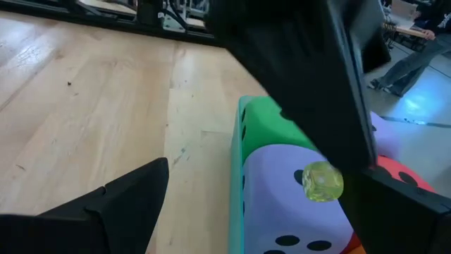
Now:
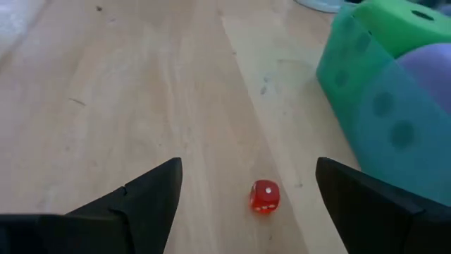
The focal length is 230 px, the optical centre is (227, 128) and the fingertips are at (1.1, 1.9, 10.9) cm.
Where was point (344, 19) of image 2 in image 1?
[241, 109]
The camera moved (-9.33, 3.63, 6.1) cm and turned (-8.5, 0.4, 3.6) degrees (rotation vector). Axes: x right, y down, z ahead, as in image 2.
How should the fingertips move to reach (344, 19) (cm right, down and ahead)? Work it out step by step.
In image 1: (241, 109)
Lens distortion: small
With the camera's turn undone = (241, 109) rotated by (8.5, -0.4, -3.6) degrees = (237, 73)
Parallax in x = 237 − 344 = -107 px
Pixels from centre = 237 − 227 = 10 px
Depth = (focal length × move right − pixels from centre × move ahead) / parallax = (230 × (-9.33) − 10 × 6.1) / (-107) = (-2145.9 − 61) / (-107) = -2206.9 / (-107) = 20.6 cm
Right of the camera ≈ 10.6 cm
Down from the camera ≈ -10.0 cm
Offset = (right, down, depth) − fingertips = (10.6, -10.0, 20.6) − (1.1, 1.9, 10.9) = (9.5, -11.9, 9.7) cm
Is that point where the fingertips would close? no
